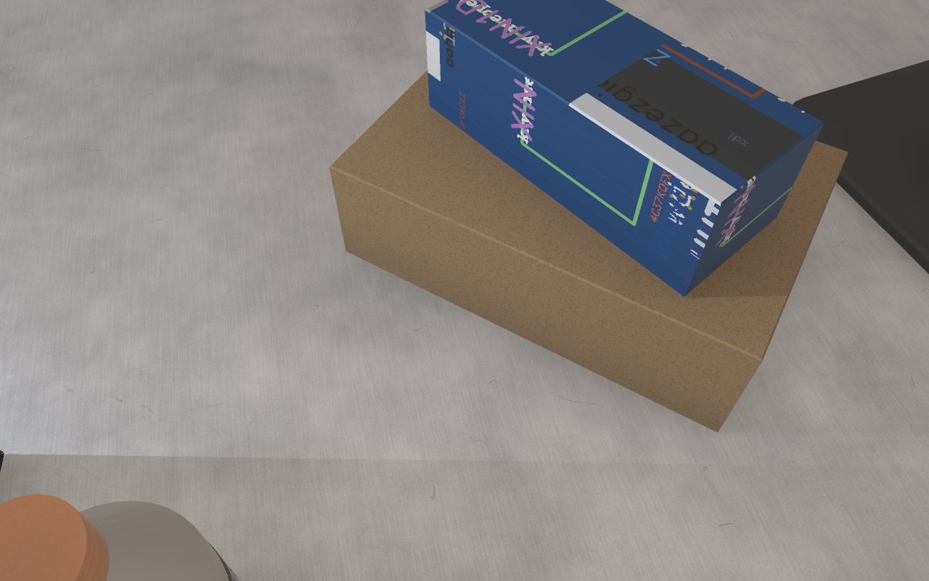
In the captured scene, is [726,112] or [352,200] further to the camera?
[352,200]

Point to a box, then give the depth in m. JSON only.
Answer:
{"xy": [620, 126], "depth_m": 0.290}

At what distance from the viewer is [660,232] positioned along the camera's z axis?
0.299m

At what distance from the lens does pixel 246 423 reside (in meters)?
0.348

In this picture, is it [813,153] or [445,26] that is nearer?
[445,26]

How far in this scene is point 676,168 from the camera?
27.6 centimetres

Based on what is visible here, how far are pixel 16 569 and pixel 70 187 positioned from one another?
33.8 cm

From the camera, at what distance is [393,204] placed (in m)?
0.352

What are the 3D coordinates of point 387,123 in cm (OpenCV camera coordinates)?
(-3.9, -8.6, 37.7)

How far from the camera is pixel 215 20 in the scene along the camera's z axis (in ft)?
1.786

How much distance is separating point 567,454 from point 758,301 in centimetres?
10.8

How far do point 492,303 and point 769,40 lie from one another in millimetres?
323

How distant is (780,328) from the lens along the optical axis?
1.247 feet

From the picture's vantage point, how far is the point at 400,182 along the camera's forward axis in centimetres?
35.1

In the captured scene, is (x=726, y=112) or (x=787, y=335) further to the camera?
(x=787, y=335)

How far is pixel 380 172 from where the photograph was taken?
35.6 centimetres

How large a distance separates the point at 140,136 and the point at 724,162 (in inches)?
14.30

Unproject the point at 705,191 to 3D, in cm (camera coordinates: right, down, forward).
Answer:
(8.8, -3.6, 26.9)
